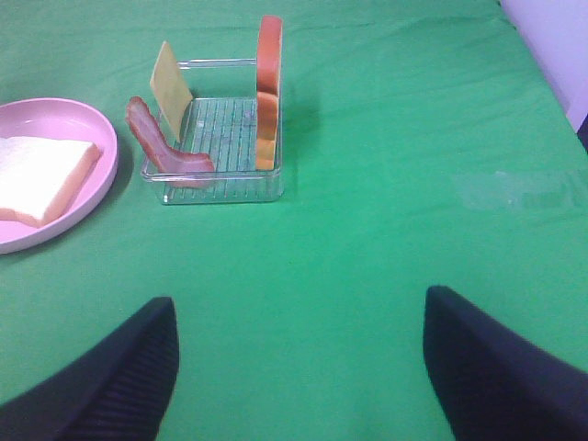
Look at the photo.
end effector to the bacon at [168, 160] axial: 37 cm.
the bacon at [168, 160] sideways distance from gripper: 12 cm left.
